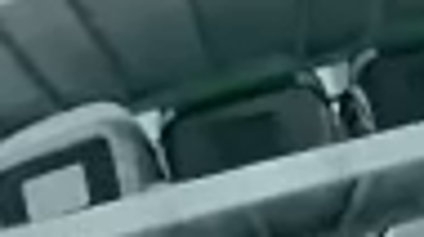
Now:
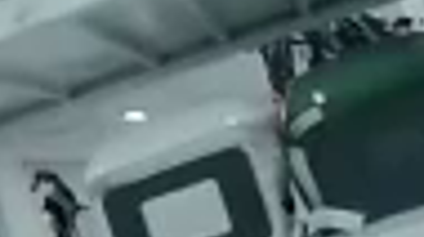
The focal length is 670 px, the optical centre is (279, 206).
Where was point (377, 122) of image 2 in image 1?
out of view
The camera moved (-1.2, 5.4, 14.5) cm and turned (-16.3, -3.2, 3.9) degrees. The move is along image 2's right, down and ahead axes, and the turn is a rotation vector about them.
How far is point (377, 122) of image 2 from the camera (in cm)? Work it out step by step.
In image 1: out of view, so can't triangulate
Depth by eye ≈ 92.8 cm
